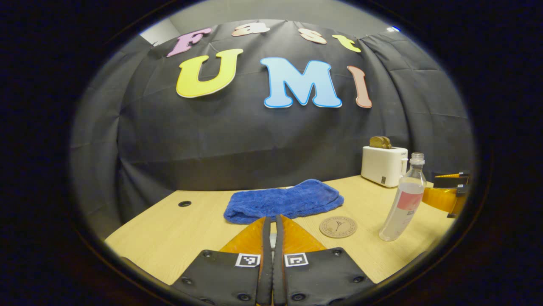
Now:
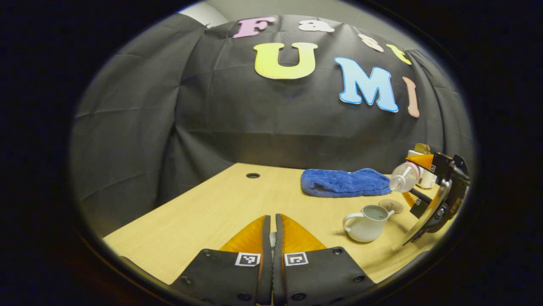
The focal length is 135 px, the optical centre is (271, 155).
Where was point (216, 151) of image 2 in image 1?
[155, 180]
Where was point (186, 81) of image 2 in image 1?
[124, 110]
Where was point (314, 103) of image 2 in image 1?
[236, 115]
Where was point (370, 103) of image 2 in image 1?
[303, 102]
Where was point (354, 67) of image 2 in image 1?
[284, 66]
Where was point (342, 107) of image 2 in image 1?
[269, 114]
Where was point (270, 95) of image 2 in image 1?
[191, 116]
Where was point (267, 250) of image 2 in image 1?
on the gripper
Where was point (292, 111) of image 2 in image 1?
[213, 129]
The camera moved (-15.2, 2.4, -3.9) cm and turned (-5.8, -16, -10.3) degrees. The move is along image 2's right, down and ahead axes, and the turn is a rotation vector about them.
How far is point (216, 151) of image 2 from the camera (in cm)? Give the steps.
In image 1: (155, 180)
Lens distortion: too large to triangulate
Estimated depth: about 68.4 cm
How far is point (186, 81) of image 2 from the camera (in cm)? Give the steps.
In image 1: (124, 110)
Lens distortion: too large to triangulate
Estimated depth: about 58.5 cm
